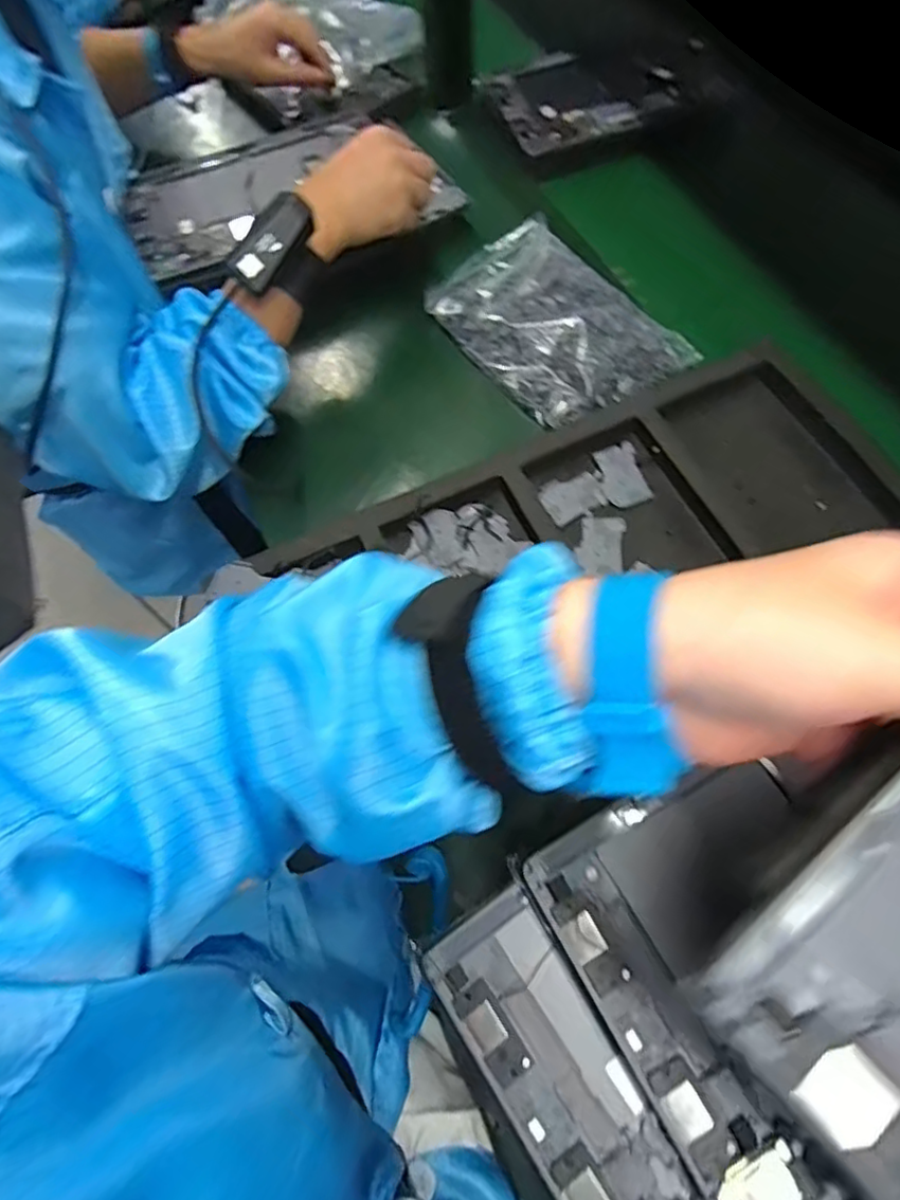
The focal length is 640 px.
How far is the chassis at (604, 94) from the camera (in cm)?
69.6
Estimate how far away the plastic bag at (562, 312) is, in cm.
56.4
